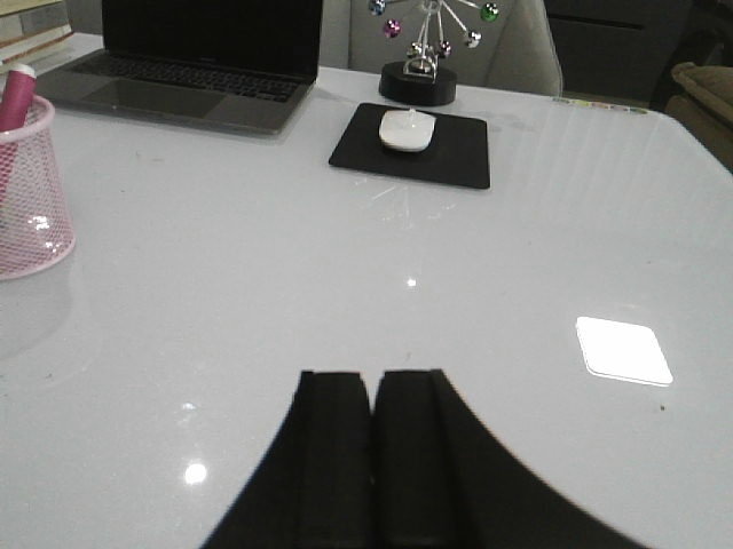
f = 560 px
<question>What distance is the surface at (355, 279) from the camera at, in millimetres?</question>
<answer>Approx. 408 millimetres</answer>
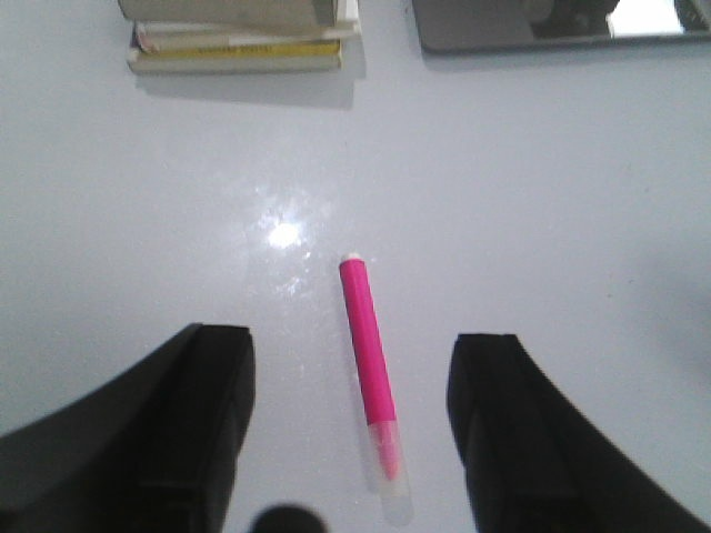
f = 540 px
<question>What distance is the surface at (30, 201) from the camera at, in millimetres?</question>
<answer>Approx. 351 millimetres</answer>
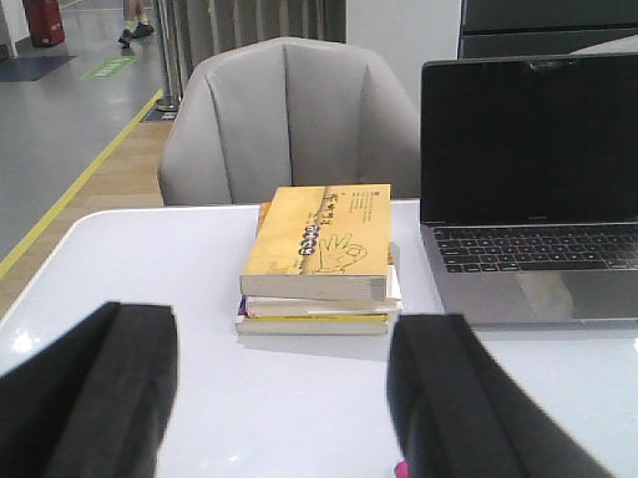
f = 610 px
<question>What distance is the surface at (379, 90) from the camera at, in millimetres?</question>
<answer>Approx. 1080 millimetres</answer>
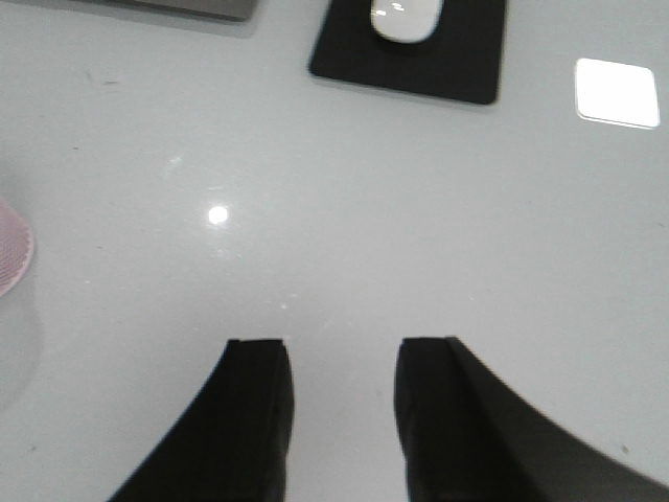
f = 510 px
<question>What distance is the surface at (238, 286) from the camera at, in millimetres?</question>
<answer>Approx. 348 millimetres</answer>
